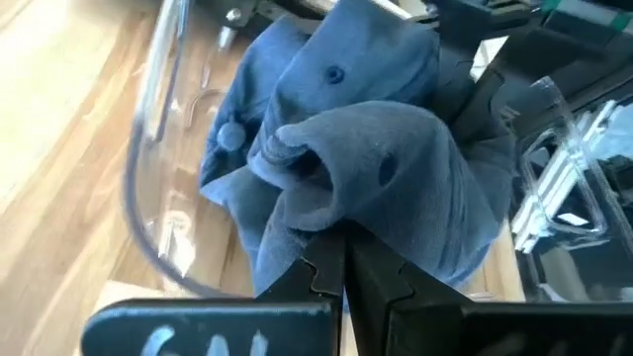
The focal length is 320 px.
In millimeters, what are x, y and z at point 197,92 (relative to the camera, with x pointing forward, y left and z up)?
(218, 83, 60)

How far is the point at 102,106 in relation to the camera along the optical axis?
183mm

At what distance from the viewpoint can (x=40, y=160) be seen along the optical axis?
6.20 inches

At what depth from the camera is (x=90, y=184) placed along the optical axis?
16.4 cm

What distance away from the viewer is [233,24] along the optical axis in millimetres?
226

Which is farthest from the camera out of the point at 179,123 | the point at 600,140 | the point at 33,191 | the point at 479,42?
the point at 600,140

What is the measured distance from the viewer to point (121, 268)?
0.506 ft

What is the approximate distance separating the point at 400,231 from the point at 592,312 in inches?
2.76

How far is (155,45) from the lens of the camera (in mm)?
218

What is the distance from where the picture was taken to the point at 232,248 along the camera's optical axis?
0.184 metres

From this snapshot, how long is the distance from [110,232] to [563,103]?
37.5 cm

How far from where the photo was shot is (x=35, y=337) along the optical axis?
13.0cm

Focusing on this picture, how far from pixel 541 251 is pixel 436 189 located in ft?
0.924

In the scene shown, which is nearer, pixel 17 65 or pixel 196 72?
pixel 17 65

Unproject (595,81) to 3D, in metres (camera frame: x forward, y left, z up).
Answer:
(0.275, -0.240, 0.086)

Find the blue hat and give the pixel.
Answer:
[365,169]

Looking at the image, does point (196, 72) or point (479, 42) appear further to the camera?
point (196, 72)

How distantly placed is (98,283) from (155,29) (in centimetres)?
17.3
